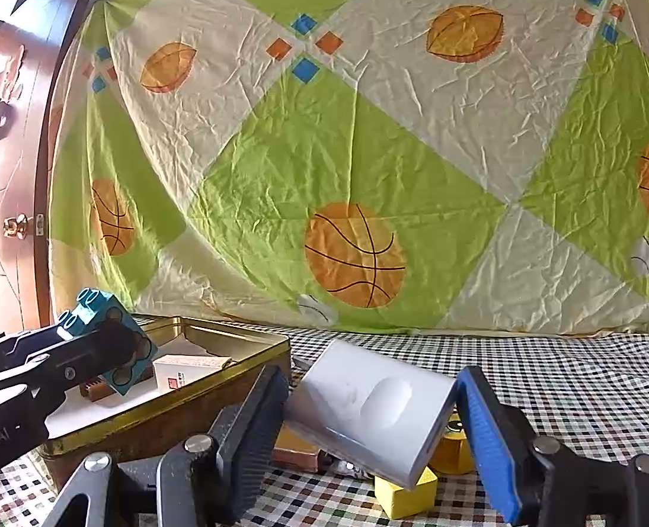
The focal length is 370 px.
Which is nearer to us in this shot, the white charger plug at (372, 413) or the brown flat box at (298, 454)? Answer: The white charger plug
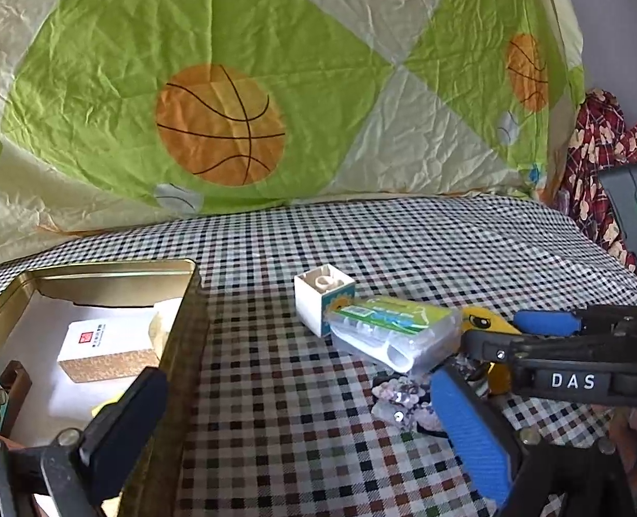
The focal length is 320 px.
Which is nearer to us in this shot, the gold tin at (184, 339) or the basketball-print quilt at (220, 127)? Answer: The gold tin
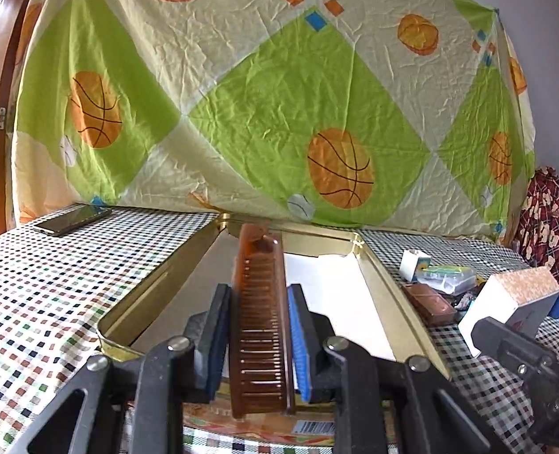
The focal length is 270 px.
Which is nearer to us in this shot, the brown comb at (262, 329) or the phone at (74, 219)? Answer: The brown comb
